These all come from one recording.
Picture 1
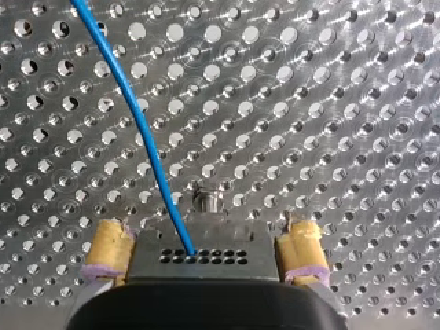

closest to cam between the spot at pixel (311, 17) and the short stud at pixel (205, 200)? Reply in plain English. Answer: Closer: the spot at pixel (311, 17)
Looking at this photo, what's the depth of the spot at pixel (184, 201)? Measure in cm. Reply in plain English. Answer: 26.1 cm, roughly.
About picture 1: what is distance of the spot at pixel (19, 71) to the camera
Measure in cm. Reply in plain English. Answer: 22.4 cm, roughly.
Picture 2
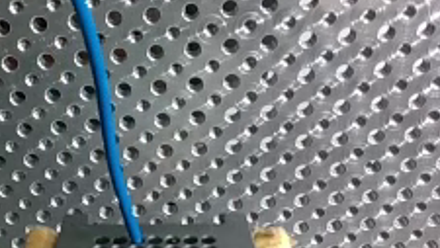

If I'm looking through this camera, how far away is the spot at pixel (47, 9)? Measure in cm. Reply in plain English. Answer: 30.2 cm, roughly.
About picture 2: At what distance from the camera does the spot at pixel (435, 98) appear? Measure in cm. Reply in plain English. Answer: The camera is 33.9 cm from the spot at pixel (435, 98).
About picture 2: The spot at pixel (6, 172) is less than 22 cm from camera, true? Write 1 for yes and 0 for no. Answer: 0
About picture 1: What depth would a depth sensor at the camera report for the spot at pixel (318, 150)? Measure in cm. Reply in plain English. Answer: It's about 24.9 cm away.
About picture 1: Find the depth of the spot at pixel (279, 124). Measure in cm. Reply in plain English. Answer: It's about 24.0 cm away.
